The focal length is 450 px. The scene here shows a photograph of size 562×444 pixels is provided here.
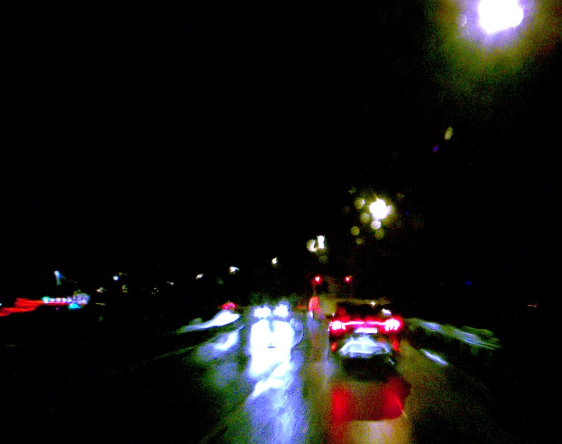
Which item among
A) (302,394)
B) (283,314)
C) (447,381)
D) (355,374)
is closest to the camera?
(302,394)

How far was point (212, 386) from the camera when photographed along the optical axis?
8185mm

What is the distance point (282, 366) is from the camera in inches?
398

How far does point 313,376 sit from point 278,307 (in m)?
26.7

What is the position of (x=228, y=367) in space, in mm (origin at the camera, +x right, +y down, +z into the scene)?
(-1212, 3248, 10253)

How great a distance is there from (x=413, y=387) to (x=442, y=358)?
3507mm

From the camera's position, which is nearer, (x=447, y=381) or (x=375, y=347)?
(x=447, y=381)

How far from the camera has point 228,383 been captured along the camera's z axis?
26.9 ft

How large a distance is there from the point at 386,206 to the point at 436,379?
28.0 m

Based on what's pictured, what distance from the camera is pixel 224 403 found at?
6.66 metres

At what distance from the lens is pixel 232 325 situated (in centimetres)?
2591

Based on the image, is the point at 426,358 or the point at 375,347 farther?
the point at 426,358

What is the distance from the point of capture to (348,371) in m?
8.90

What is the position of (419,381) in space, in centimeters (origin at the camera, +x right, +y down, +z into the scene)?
(248, 283, 764)

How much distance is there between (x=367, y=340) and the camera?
9.25 metres

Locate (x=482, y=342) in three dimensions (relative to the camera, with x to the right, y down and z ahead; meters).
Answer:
(4.14, 2.42, 8.58)

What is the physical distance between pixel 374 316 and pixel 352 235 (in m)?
31.3

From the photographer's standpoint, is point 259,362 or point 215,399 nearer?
point 215,399

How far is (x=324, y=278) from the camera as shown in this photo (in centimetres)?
2702

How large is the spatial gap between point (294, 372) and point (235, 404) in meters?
2.92

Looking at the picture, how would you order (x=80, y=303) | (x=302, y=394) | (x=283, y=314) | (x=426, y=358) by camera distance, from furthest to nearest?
(x=283, y=314), (x=80, y=303), (x=426, y=358), (x=302, y=394)

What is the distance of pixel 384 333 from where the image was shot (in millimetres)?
9278

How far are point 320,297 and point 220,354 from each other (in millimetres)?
14456
